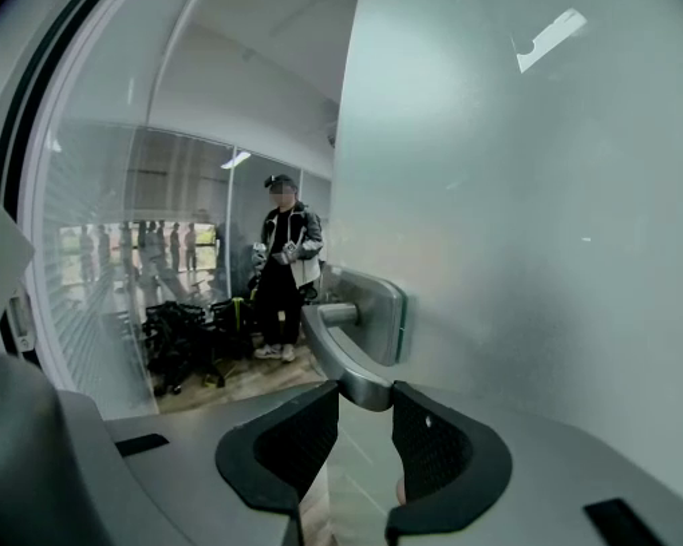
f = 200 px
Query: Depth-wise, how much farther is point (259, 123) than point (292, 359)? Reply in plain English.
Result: 2.4 feet.
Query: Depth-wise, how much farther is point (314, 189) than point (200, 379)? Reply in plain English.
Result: 6.6 feet.
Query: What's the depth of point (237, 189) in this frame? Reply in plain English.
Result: Roughly 8.2 feet from the viewpoint.
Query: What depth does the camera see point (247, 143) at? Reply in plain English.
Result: Maybe 7.9 feet.
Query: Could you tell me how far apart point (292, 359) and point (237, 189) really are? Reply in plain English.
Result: Somewhere around 7.4 feet.
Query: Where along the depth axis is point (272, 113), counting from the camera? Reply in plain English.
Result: The camera is 8.1 feet from point (272, 113).
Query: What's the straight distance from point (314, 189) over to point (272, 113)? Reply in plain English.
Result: approx 4.4 feet
